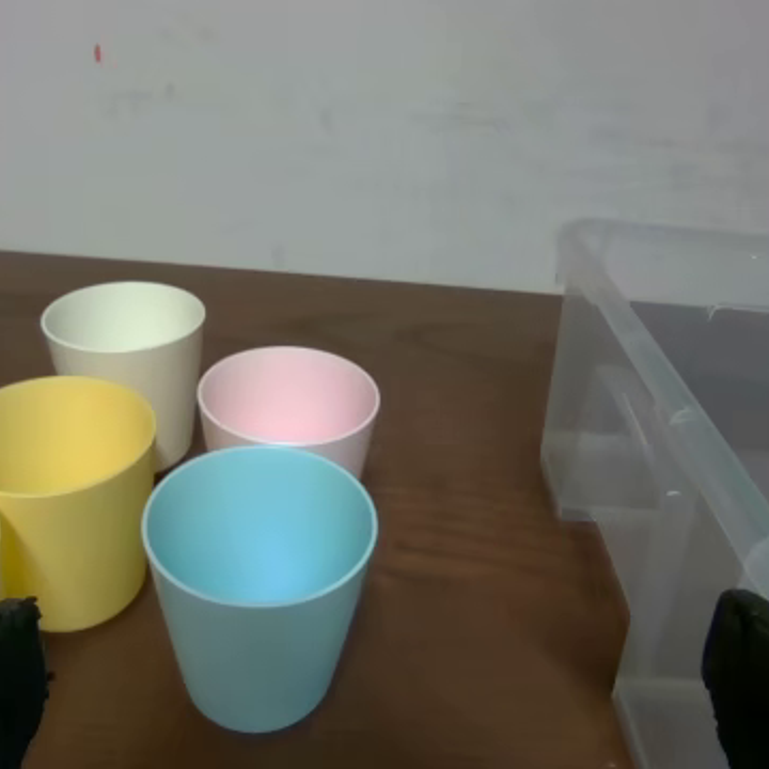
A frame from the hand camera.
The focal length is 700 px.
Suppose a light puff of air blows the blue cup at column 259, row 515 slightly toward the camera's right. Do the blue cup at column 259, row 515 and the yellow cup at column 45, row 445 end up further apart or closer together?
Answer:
further apart
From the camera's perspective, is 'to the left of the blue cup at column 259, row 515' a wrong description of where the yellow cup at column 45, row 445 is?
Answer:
no
